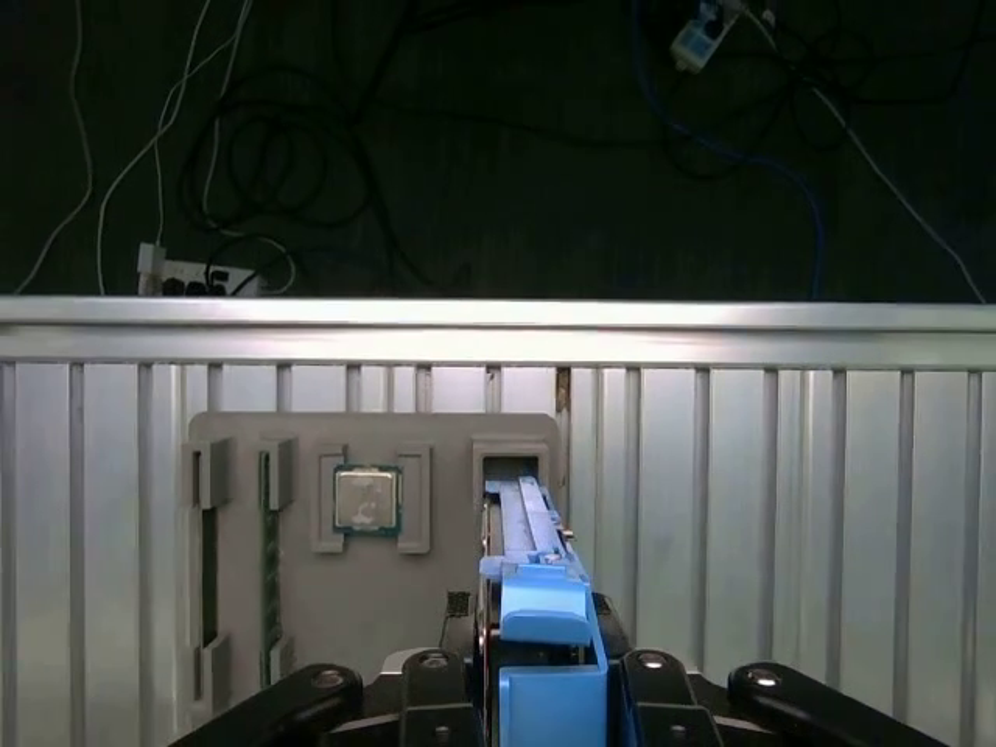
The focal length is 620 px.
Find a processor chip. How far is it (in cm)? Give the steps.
Location: (368, 494)
Opposite edges: (366, 466), (366, 533)
Span in the image = 533 − 466 = 67 px
Real span ≈ 3.6 cm
Depth = focal length × real span ÷ span in the image = 620 × 3.6 ÷ 67 = 33.3 cm
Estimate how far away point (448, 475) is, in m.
0.344
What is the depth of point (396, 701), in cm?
10.2
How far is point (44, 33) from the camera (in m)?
1.193
